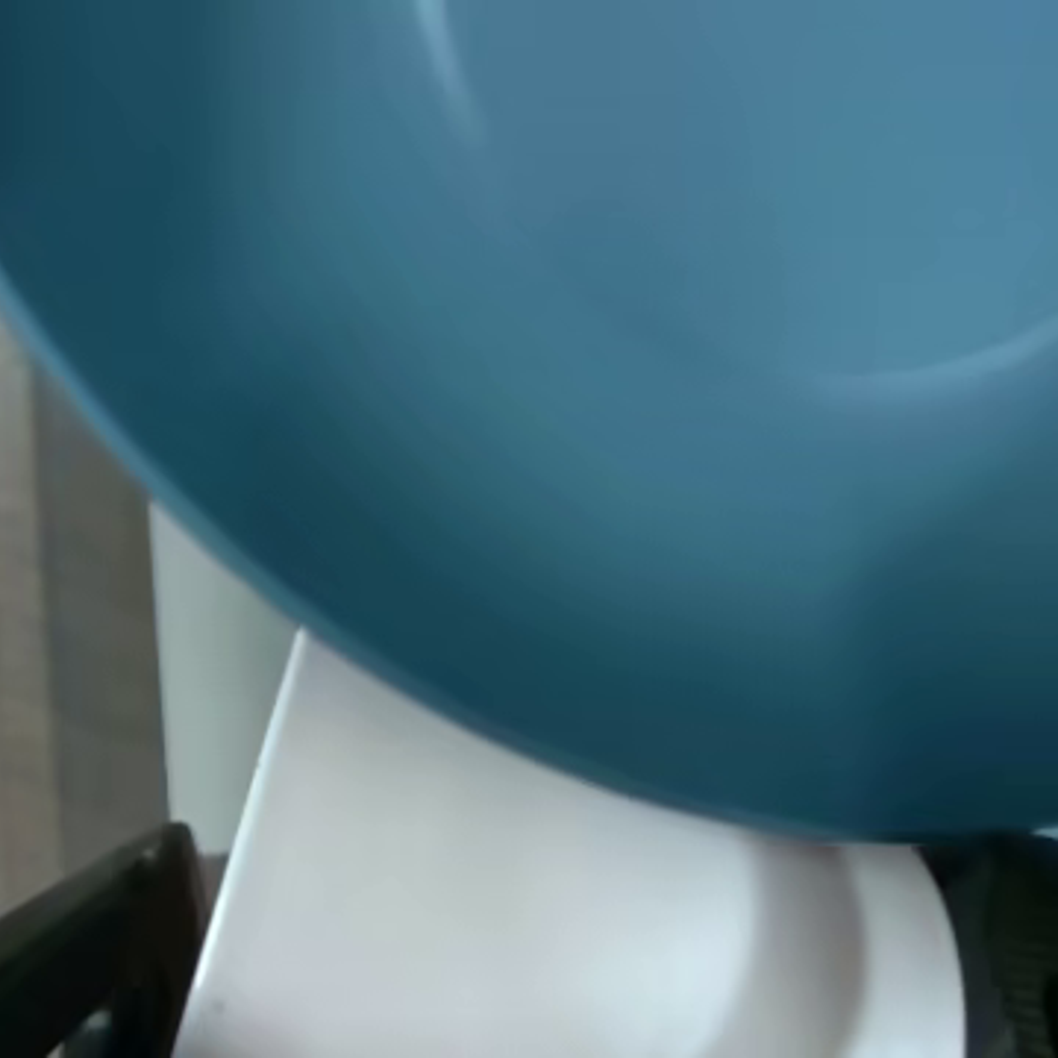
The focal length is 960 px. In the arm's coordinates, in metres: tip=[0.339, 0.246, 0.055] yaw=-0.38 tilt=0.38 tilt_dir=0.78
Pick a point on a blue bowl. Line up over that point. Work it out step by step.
Blue bowl: pixel (868, 395)
Where the gripper would land: (615, 867)
Gap right in the image ≈ 0.042 m
Gap up in the image ≈ 0.050 m
Image right, in the arm's axes = (cos(yaw), sin(yaw)) = (cos(-0.38), sin(-0.38)) = (0.929, -0.371)
Image up, in the arm's axes = (-sin(yaw), cos(yaw)) = (0.371, 0.929)
Move = gap right · image right + gap up · image up = 0.042 · (0.929, -0.371) + 0.050 · (0.371, 0.929) = (0.058, 0.031) m
New position = tip + move = (0.339, 0.246) + (0.058, 0.031) = (0.397, 0.277) m
Distance to move = √(0.058² + 0.031²) = 0.066 m
Lined up already (within 0.02 m)? 0.066 ≥ 0.02, so no
